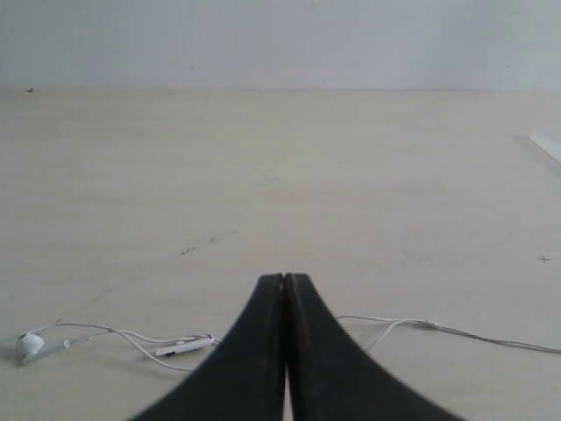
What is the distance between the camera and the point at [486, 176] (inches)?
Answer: 19.5 in
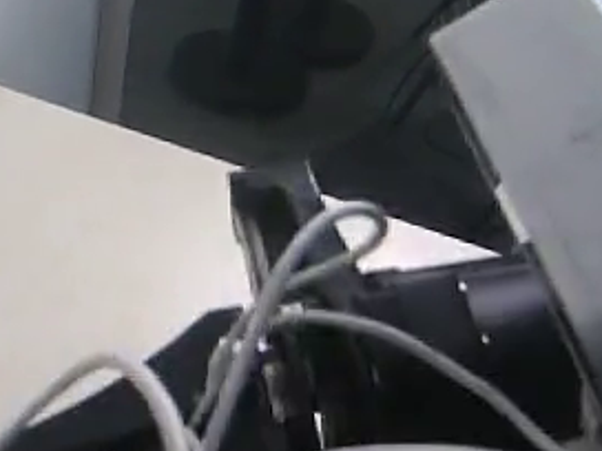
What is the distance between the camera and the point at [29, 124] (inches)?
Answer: 34.3 in
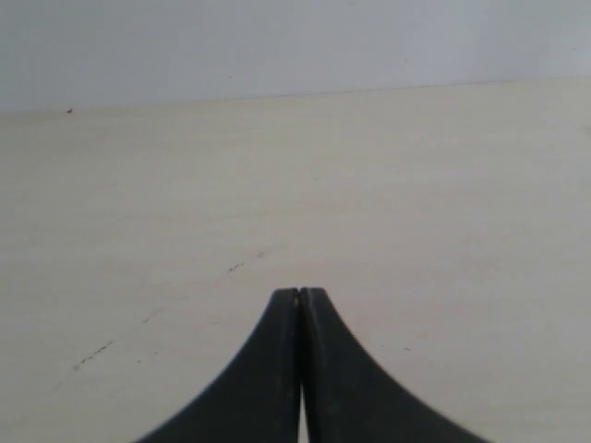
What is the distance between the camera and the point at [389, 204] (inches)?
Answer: 17.4 in
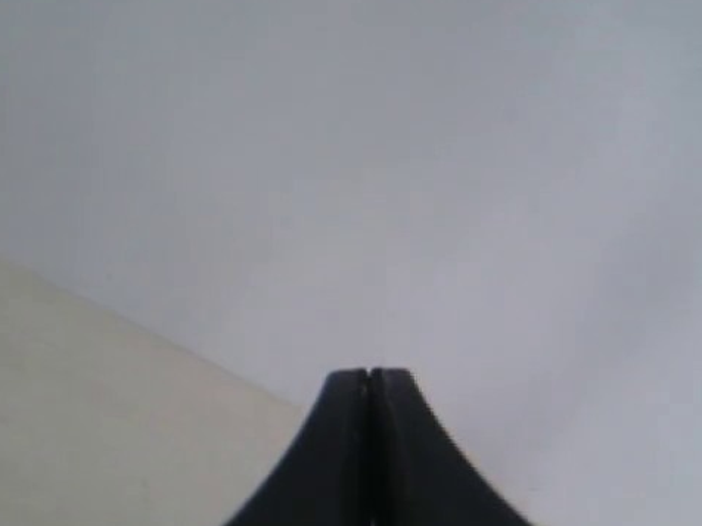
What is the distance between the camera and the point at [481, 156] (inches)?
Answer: 25.4 in
